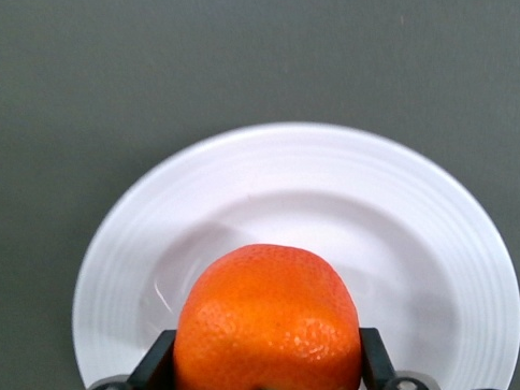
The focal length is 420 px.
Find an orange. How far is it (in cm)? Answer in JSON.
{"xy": [266, 354], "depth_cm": 12.5}
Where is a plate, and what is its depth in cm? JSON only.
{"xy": [419, 256], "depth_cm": 20.5}
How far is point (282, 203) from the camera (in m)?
0.202
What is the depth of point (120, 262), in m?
0.196
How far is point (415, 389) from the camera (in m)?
0.111
